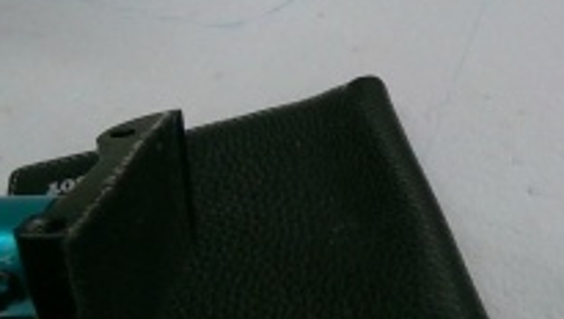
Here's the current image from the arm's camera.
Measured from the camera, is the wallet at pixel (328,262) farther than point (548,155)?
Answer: no
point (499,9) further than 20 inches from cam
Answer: no
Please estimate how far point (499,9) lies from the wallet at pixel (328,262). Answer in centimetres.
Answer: 13.0 centimetres
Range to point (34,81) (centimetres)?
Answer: 22.5 centimetres
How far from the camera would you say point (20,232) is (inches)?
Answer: 2.9 inches
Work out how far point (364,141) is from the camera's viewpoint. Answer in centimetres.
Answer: 16.9 centimetres
